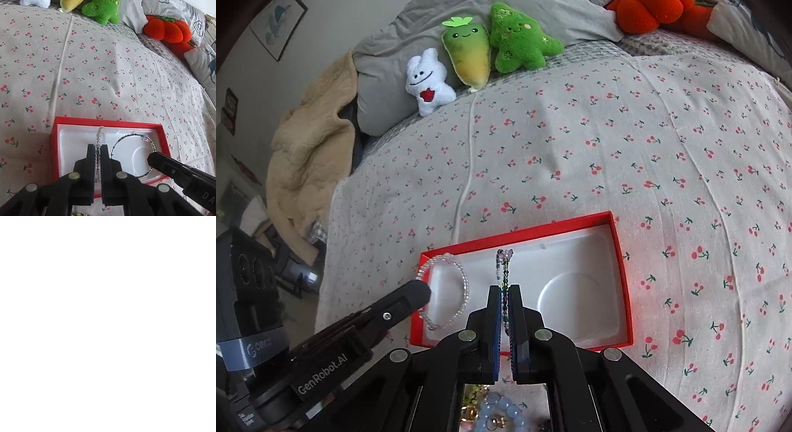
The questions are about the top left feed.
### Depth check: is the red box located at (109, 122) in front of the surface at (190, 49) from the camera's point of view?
Yes

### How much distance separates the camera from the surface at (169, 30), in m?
Around 0.616 m

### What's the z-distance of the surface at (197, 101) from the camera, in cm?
Around 49.4 cm

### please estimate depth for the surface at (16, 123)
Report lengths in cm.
Around 15.7 cm

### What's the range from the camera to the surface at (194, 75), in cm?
Around 69.3 cm

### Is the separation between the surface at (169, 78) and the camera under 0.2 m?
No

